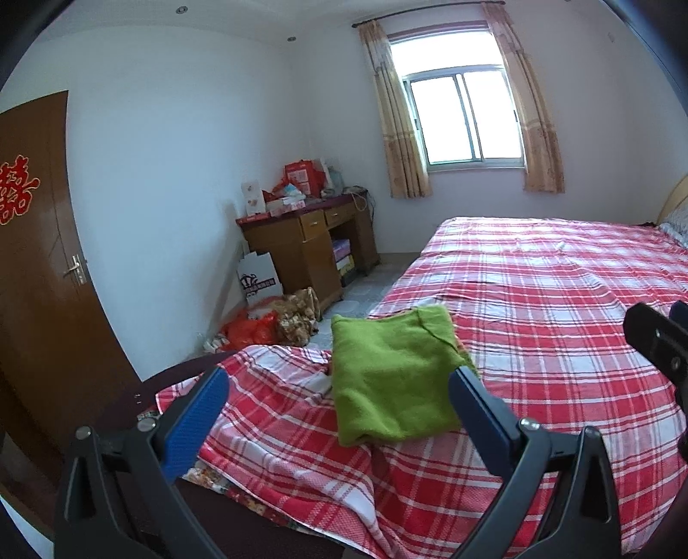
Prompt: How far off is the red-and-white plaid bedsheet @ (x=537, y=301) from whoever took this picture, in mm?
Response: About 472 millimetres from the camera.

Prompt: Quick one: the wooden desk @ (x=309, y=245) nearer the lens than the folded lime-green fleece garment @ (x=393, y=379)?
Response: No.

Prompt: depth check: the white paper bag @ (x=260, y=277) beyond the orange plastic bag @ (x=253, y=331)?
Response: Yes.

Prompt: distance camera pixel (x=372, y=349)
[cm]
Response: Looks like 39.2 centimetres.

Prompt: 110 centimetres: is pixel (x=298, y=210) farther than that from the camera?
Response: Yes.

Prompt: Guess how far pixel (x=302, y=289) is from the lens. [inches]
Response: That's 73.4 inches.

